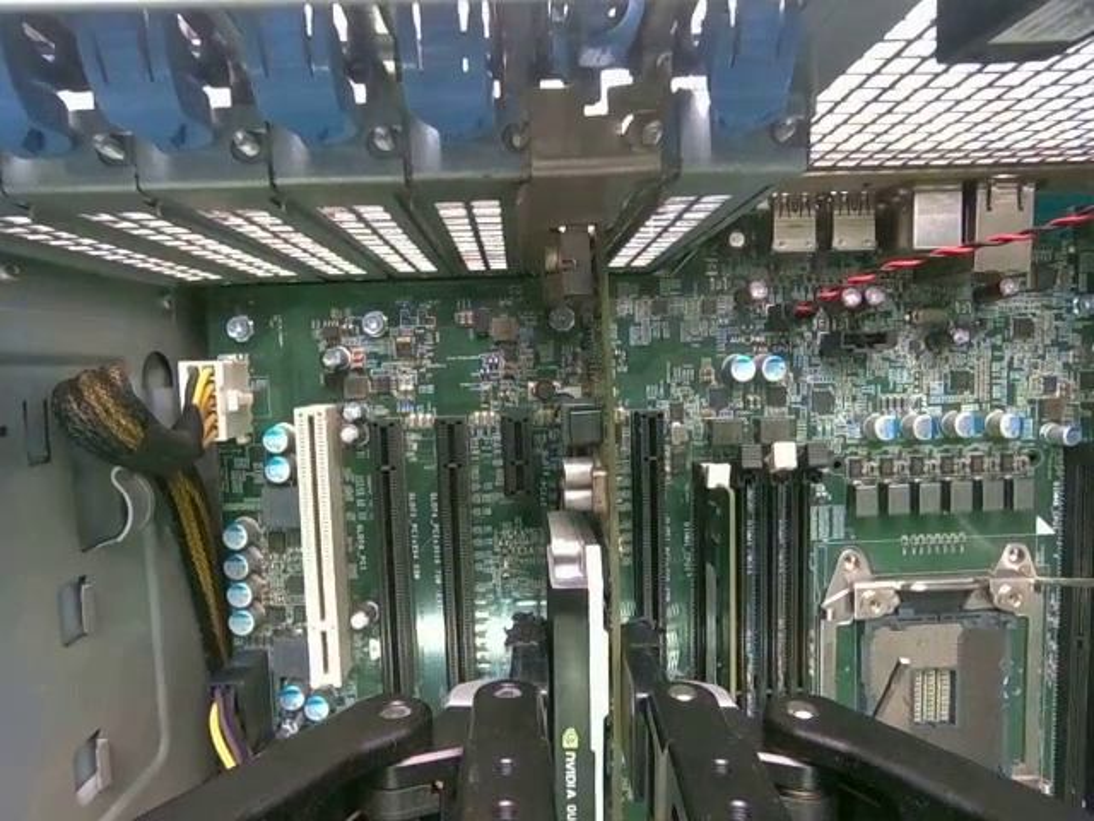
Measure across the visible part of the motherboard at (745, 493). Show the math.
Physical span ≈ 27.7 cm
Edge pixels: (220, 465), (1063, 511)
Span in the image = √((1063 - 220)² + (511 - 465)²) = 844 px
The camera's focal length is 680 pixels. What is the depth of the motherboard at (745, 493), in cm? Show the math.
Distance = focal length · physical span / span in the image = 680 · 27.7 / 844 = 22.3 cm
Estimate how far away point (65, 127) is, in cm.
9.6
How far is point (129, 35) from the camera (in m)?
0.084
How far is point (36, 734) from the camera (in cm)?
14.3
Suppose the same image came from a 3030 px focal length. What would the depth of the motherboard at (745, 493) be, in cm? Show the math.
Distance = focal length · physical span / span in the image = 3030 · 27.7 / 844 = 99.4 cm
